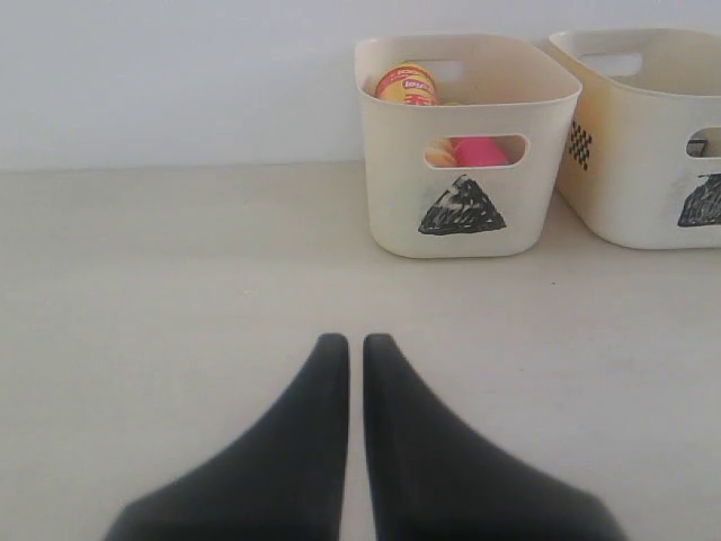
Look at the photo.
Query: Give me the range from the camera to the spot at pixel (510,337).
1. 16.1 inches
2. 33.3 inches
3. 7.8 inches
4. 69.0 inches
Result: 1
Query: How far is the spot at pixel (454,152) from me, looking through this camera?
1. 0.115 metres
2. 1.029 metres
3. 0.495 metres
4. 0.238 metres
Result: 3
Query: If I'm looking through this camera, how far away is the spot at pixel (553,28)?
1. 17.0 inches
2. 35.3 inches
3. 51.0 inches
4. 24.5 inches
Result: 4
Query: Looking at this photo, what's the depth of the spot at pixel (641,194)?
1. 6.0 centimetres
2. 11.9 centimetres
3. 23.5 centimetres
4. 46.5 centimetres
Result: 4
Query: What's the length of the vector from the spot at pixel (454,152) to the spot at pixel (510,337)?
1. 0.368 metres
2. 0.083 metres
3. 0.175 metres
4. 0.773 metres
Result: 3
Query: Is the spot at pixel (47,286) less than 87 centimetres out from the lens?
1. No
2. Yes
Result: 2
